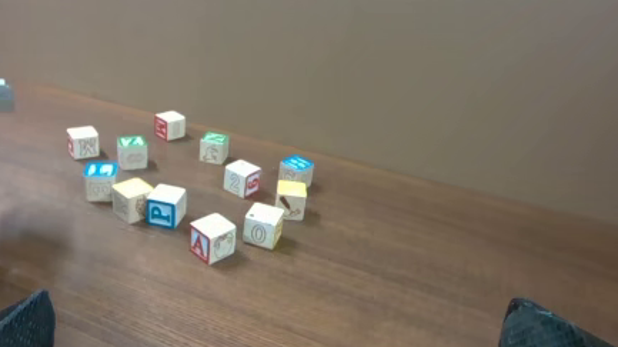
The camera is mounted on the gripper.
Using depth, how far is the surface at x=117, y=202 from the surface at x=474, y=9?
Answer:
Approximately 44.2 cm
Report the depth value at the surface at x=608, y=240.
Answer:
Approximately 54.5 cm
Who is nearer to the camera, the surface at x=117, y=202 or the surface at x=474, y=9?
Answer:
The surface at x=117, y=202
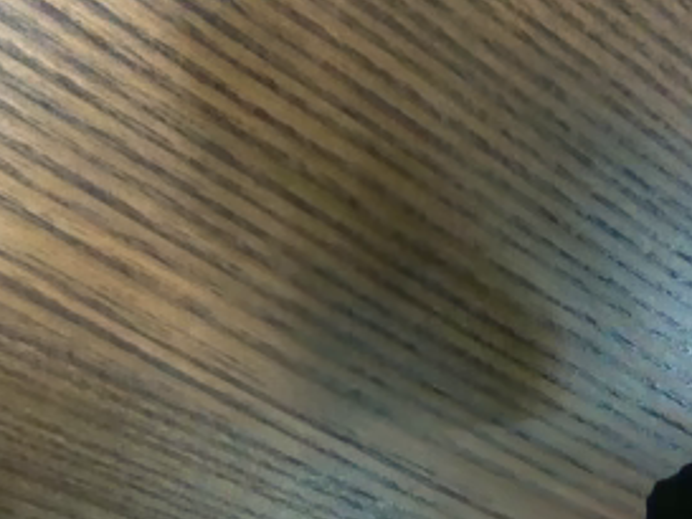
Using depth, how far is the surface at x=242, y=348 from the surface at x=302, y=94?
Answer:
Approximately 3.2 cm
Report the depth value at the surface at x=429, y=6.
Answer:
Approximately 8.9 cm
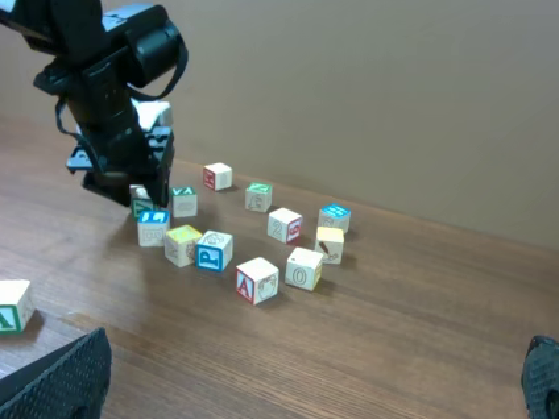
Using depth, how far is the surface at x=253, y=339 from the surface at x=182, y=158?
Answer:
Approximately 45.3 cm
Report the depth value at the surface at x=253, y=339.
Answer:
Approximately 36.9 cm
